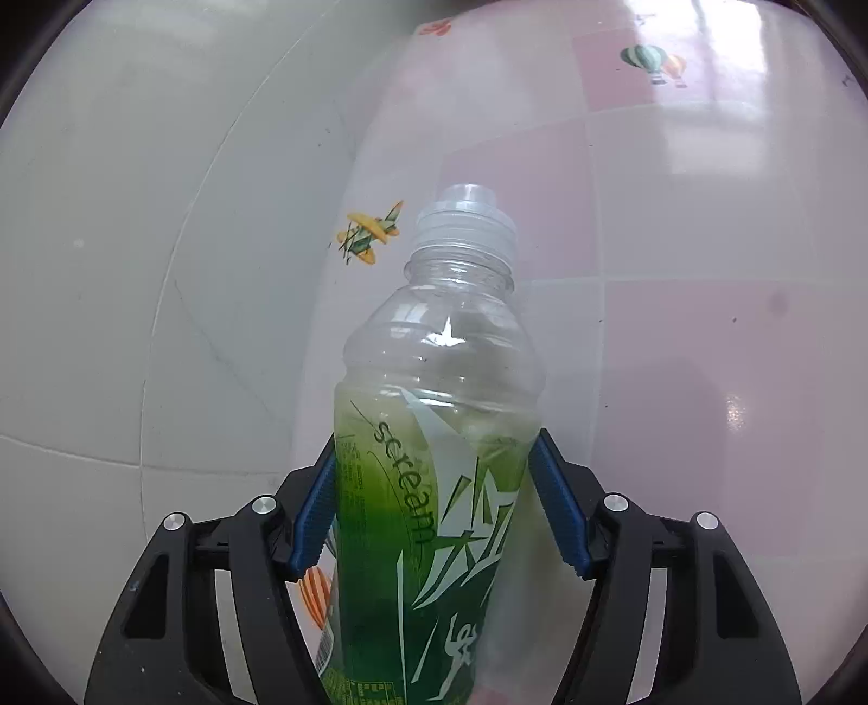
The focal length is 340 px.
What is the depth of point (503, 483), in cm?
9.3
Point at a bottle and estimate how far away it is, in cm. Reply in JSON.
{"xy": [435, 400], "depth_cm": 9.0}
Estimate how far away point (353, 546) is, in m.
0.084
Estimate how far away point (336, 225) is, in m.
0.217
